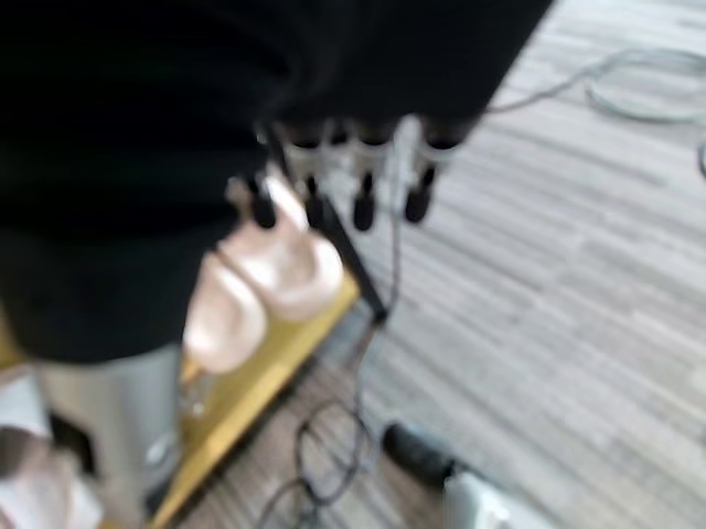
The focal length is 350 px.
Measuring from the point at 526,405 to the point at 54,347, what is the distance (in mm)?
622

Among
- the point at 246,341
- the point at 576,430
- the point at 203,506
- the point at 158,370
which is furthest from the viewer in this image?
the point at 203,506

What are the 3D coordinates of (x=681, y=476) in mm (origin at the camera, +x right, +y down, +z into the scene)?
(465, 265, 461)

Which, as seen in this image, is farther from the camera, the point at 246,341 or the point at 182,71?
the point at 246,341

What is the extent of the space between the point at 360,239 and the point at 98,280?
0.731 metres

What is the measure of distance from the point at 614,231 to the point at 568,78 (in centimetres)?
42.8

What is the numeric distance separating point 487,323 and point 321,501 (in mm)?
412

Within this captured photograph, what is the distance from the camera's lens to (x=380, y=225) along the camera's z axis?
78.7cm

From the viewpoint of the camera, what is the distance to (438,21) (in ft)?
0.199

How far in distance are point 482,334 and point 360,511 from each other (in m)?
0.355

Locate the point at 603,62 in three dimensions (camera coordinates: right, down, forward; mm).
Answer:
(619, -510, 803)

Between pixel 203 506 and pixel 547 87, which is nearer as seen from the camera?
pixel 203 506

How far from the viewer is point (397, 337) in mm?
656

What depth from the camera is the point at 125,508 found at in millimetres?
137

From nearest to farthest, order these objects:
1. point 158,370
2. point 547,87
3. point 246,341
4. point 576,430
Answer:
point 158,370 → point 246,341 → point 576,430 → point 547,87

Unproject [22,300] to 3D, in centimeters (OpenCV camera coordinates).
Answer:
(-6.1, 0.4, 6.8)

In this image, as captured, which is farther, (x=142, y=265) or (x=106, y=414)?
(x=106, y=414)

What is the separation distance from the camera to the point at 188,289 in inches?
3.12

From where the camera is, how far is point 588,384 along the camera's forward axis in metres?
0.540

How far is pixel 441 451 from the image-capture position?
523 millimetres

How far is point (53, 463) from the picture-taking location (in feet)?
1.148

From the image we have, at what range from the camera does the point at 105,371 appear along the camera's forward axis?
0.280ft

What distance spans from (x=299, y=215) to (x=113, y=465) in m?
0.267
